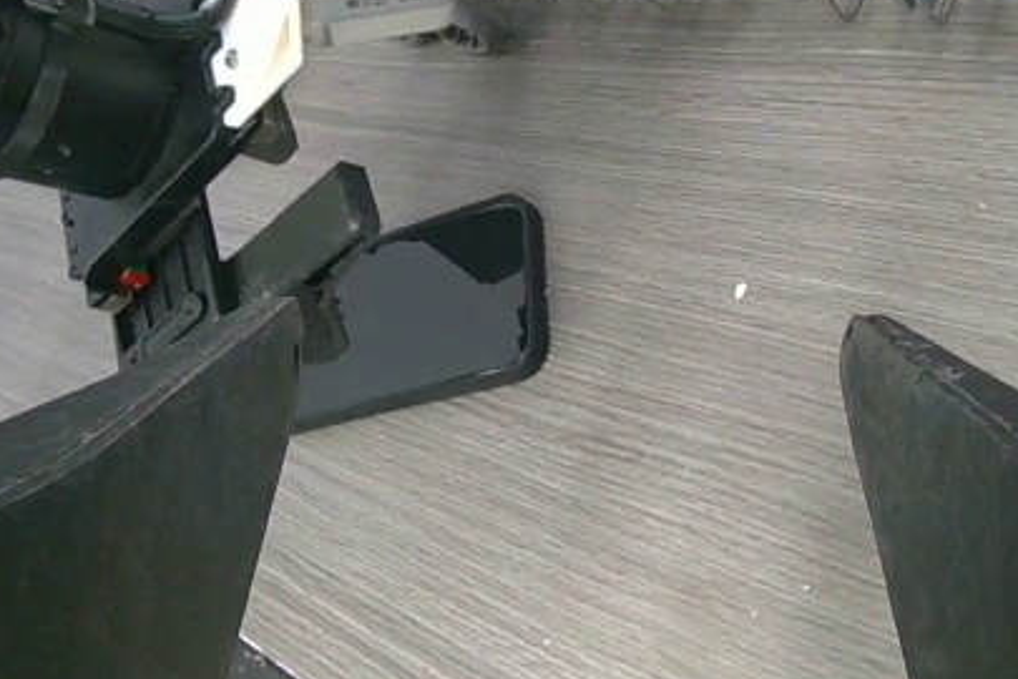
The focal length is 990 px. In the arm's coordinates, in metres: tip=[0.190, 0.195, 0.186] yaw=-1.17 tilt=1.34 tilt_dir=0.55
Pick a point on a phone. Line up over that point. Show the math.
Phone: pixel (438, 305)
Going straight down, the gripper lands at: (905, 497)
Gap right in the image ≈ -0.169 m
Gap up in the image ≈ 0.087 m
Image right, in the arm's axes = (cos(yaw), sin(yaw)) = (cos(-1.17), sin(-1.17)) = (0.390, -0.921)
Image up, in the arm's axes = (-sin(yaw), cos(yaw)) = (0.921, 0.390)
Move = gap right · image right + gap up · image up = -0.169 · (0.390, -0.921) + 0.087 · (0.921, 0.390) = (0.014, 0.190) m
Goal = tip + move = (0.190, 0.195) + (0.014, 0.190) = (0.204, 0.385) m
Length of the move = √(0.014² + 0.190²) = 0.191 m
Already lined up (within 0.02 m)? 0.191 ≥ 0.02, so no
